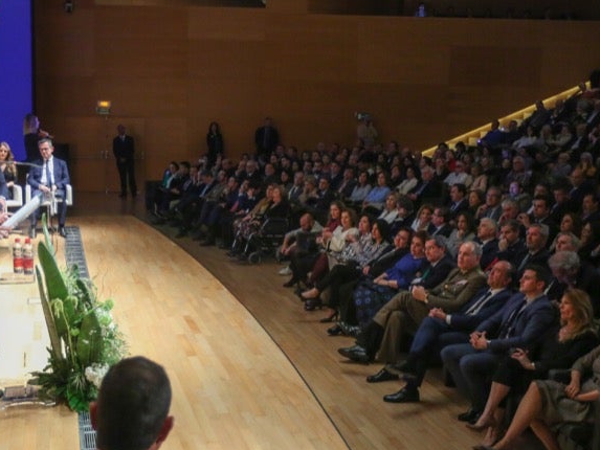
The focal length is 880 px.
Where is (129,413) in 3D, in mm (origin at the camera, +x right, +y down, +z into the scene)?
(-359, 397, 1836)

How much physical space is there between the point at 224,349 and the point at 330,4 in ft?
39.3

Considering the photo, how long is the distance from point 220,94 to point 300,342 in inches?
406

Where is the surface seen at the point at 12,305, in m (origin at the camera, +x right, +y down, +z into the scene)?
(-2.38, 0.66, 7.20)

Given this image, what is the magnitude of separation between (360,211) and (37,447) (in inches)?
244

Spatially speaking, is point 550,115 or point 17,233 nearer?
point 17,233

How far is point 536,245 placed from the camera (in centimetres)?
640

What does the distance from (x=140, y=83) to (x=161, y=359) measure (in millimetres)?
11083

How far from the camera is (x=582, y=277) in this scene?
234 inches

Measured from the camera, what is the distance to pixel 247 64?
16.7m

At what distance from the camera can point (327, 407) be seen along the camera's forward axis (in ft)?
18.4

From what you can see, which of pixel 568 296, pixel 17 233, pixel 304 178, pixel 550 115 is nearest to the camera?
pixel 568 296

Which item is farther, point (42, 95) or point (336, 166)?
point (42, 95)

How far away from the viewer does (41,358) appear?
5780 mm

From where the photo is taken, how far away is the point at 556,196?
936 cm

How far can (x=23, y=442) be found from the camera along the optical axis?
14.5ft

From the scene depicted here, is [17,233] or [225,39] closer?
[17,233]

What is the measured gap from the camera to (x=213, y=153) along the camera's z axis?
1624cm

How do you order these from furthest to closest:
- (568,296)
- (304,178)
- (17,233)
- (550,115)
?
(550,115)
(304,178)
(17,233)
(568,296)

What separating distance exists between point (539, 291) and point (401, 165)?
7.67 metres

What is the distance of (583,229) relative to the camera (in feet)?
25.5

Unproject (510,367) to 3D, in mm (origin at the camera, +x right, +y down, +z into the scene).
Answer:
(1181, 804, 5009)

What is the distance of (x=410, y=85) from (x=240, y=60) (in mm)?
3327
